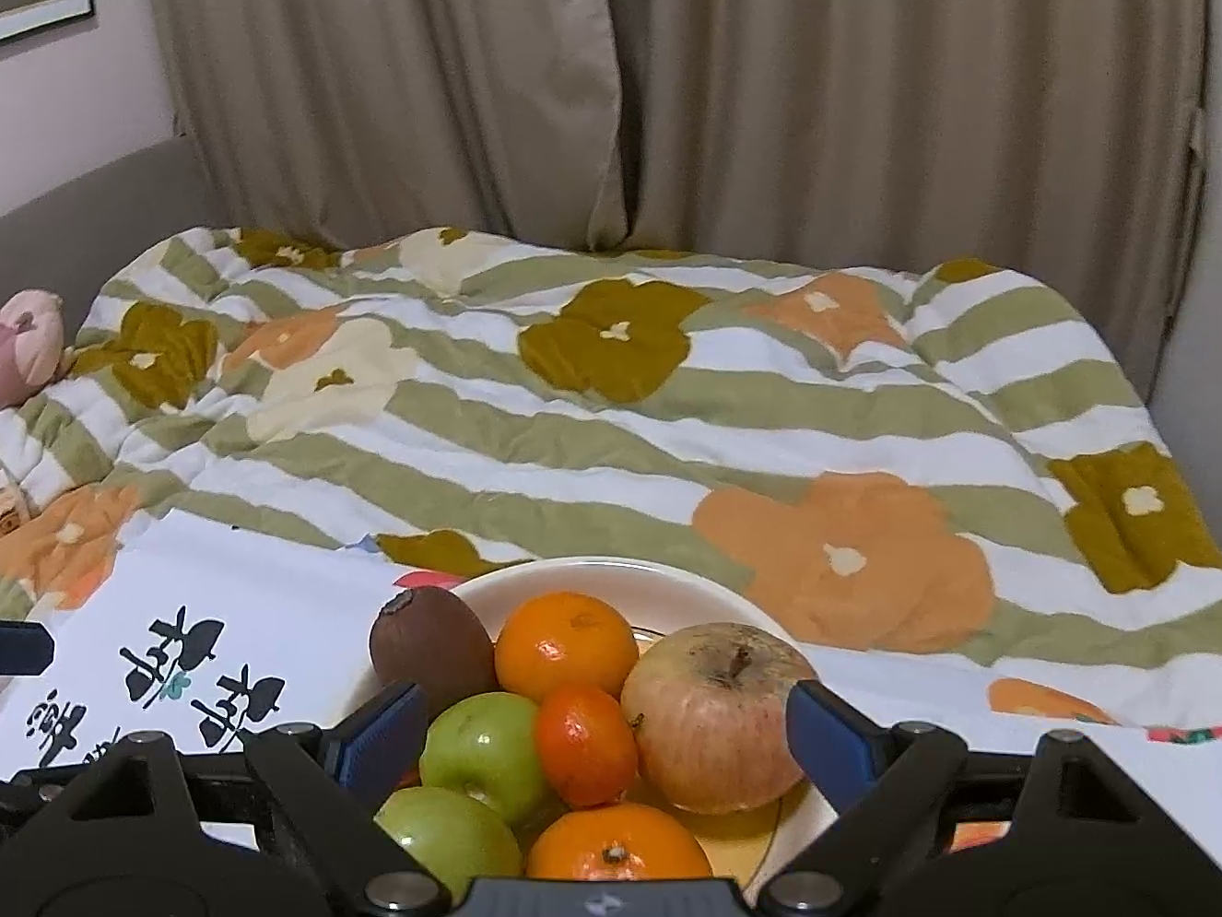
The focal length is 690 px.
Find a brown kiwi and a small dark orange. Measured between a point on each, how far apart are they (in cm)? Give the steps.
Brown kiwi: at (431, 649), depth ≈ 26.3 cm
Small dark orange: at (588, 732), depth ≈ 21.0 cm
Offset across the image ≈ 6.5 cm
Depth offset = 26.3 − 21.0 = 5.3 cm
Distance = √(offset across the image² + depth offset²) = √(6.5² + 5.3²) = 8.4 cm
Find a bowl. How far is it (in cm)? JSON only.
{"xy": [591, 575], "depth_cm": 31.8}
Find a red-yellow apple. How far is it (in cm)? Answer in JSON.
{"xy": [715, 718], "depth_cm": 21.5}
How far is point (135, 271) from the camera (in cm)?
106.3
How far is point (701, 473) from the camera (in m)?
0.702
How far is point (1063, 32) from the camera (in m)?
0.703
